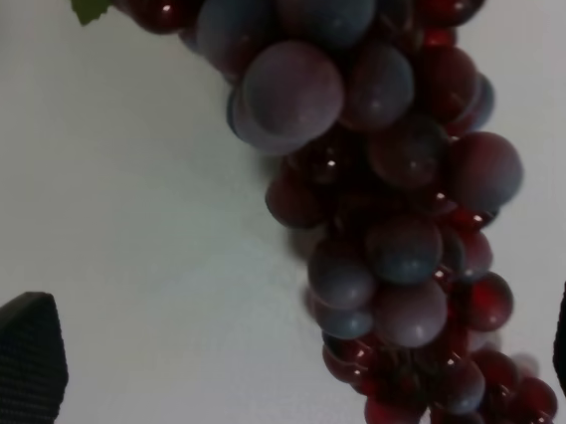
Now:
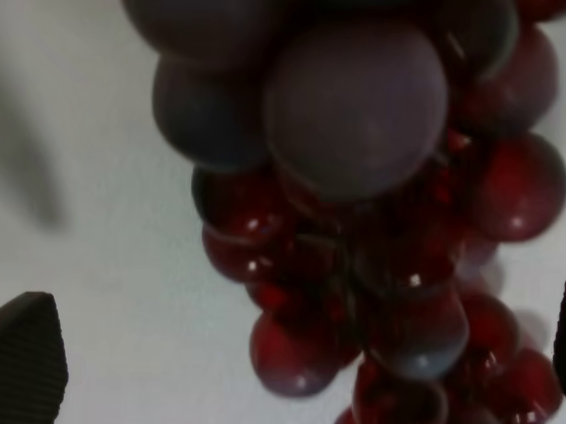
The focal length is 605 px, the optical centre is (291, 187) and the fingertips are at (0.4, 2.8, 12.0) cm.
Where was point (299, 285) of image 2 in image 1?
[384, 376]
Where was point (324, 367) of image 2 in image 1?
[410, 419]
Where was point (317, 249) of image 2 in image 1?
[390, 354]
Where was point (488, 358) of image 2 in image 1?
[503, 390]
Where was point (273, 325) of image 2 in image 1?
[375, 404]
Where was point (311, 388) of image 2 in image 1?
out of view
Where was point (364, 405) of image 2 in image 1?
out of view
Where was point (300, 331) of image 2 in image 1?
[392, 403]
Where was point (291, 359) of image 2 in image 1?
[389, 418]
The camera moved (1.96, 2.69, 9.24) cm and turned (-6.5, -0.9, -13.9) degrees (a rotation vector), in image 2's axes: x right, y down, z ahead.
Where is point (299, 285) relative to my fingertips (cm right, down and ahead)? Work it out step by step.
Same point in image 1: (384, 376)
Lens distortion: small
With the camera's turn undone = (384, 376) rotated by (6.5, 0.9, 13.9) degrees = (352, 321)
Disparity in x = 352 - 299 = 53 px
Pixels from centre = 352 - 291 = 61 px
Depth = (focal length * move right - pixels from centre * move ahead) / disparity = (605 * 1.96 - 61 * 9.24) / 53 = (1185.8 - 563.64) / 53 = 622.16 / 53 = 11.7 cm
Right of the camera = (x - centre x) * depth / focal length = (299 - 291) * 11.7 / 605 = 0.2 cm
Down from the camera = (y - centre y) * depth / focal length = (285 - 187) * 11.7 / 605 = 1.9 cm
From the fingertips = (right, down, depth) - fingertips = (0.2, 1.9, 11.7) - (0.4, 2.8, 12.0) = (-0.2, -0.9, -0.3) cm
Between the fingers? yes
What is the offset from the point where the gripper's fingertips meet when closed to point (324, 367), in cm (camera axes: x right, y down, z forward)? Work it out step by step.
Same point in image 1: (410, 419)
Lens distortion: small
With the camera's turn undone = (410, 419) rotated by (6.5, 0.9, 13.9) degrees = (366, 366)
Disparity in x = 366 - 324 = 42 px
Pixels from centre = 366 - 291 = 75 px
Depth = (focal length * move right - pixels from centre * move ahead) / disparity = (605 * 1.96 - 75 * 9.24) / 42 = (1185.8 - 693) / 42 = 492.8 / 42 = 11.7 cm
Right of the camera = (x - centre x) * depth / focal length = (324 - 291) * 11.7 / 605 = 0.6 cm
Down from the camera = (y - centre y) * depth / focal length = (367 - 187) * 11.7 / 605 = 3.5 cm
From the fingertips = (right, down, depth) - fingertips = (0.6, 3.5, 11.7) - (0.4, 2.8, 12.0) = (0.2, 0.7, -0.3) cm
Between the fingers? yes
